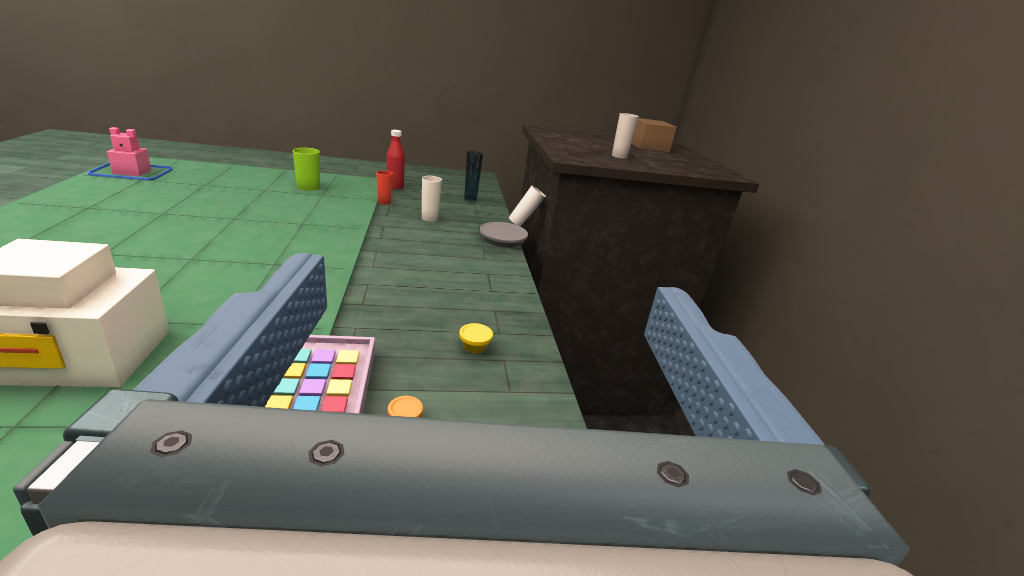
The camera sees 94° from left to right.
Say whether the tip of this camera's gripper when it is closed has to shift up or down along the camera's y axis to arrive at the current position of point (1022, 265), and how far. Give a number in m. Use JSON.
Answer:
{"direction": "up", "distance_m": 0.050}

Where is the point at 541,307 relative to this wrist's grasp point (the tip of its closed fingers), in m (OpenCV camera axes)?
(0.075, 0.042, 0.940)

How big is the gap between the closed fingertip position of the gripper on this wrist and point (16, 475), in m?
0.73

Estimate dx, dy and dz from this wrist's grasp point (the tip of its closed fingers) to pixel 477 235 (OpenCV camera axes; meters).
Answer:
(-0.097, -0.161, 1.274)

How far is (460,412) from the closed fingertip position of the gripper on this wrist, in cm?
64.0

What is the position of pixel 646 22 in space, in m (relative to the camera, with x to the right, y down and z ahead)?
(0.613, -1.210, 2.179)

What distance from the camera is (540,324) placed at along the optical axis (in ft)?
3.40

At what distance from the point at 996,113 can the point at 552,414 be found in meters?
1.20

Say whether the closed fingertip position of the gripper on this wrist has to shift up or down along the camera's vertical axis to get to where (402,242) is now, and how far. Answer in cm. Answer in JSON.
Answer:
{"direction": "up", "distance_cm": 12.9}

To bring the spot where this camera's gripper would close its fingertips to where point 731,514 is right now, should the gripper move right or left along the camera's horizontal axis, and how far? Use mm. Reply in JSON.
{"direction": "right", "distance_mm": 37}

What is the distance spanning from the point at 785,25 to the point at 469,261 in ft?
4.84

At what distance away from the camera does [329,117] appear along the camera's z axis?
219.8cm

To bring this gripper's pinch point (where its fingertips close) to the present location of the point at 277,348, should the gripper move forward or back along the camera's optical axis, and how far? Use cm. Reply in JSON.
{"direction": "back", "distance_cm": 4.0}

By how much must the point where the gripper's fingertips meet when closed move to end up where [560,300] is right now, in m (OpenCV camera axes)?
(0.171, 0.039, 1.459)

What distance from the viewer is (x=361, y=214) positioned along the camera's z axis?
1435 mm

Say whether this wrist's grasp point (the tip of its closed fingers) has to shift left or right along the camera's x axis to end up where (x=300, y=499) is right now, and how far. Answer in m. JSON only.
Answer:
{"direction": "left", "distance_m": 0.020}

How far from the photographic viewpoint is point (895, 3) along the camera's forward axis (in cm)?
130.8

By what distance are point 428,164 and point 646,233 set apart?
49.31 inches

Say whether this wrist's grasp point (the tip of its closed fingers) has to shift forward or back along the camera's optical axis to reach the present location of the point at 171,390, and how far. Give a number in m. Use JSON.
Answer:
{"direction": "back", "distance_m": 0.072}

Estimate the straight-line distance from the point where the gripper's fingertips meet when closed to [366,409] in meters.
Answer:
0.65
